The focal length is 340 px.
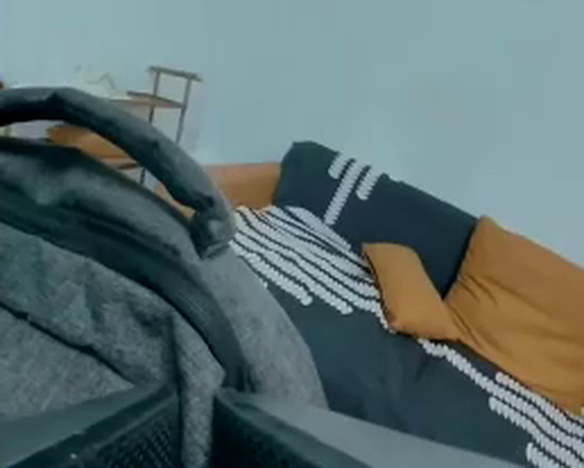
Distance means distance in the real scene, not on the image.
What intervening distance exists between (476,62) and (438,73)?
151 mm

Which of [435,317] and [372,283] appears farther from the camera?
[372,283]

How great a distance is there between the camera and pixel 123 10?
127.9 centimetres

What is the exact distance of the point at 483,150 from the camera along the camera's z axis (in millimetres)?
1265

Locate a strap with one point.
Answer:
(82, 116)

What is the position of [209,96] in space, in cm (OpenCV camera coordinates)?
(-45.1, -80.5, 186.7)

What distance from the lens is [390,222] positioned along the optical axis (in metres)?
1.39

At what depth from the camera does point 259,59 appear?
167.7 centimetres

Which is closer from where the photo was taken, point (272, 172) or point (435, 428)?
point (435, 428)

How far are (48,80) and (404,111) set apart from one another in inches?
59.26

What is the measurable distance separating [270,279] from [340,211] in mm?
562

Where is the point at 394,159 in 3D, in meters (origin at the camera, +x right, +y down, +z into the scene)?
(0.432, -0.303, 1.445)

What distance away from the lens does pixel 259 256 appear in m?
1.13

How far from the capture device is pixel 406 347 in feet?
3.23

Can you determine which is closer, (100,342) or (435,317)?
(100,342)

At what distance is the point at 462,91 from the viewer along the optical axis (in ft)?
4.13

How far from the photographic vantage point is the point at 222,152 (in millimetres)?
1897

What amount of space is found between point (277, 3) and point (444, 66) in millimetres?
875
